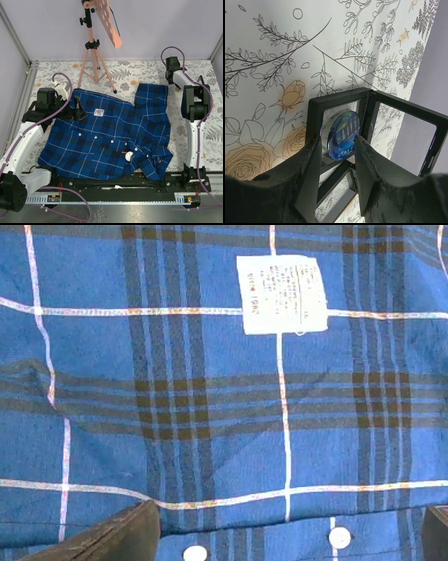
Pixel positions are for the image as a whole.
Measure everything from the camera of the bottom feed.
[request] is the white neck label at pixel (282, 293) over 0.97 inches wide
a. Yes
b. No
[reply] a. Yes
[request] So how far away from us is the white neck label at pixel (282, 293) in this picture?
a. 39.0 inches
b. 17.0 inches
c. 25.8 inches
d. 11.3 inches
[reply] d. 11.3 inches
